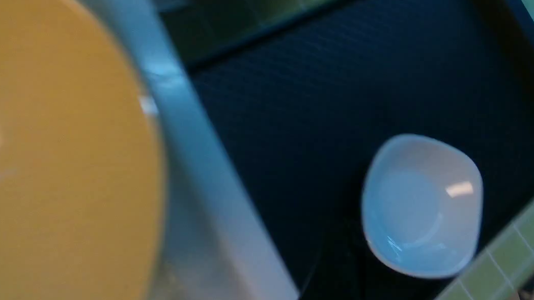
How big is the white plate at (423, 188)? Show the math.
Physical size ≈ 13.2 cm
Edge pixels: (412, 275), (430, 138)
Size in the image = √((430 - 412)² + (275 - 138)²) = 138 px
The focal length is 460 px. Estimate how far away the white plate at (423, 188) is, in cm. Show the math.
Depth = focal length · physical size / size in the image = 460 · 13.2 / 138 = 44.0 cm
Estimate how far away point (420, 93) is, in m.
0.49
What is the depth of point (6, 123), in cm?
23.2
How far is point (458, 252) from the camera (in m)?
0.44
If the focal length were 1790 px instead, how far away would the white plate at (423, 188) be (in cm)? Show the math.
Depth = focal length · physical size / size in the image = 1790 · 13.2 / 138 = 171.2 cm
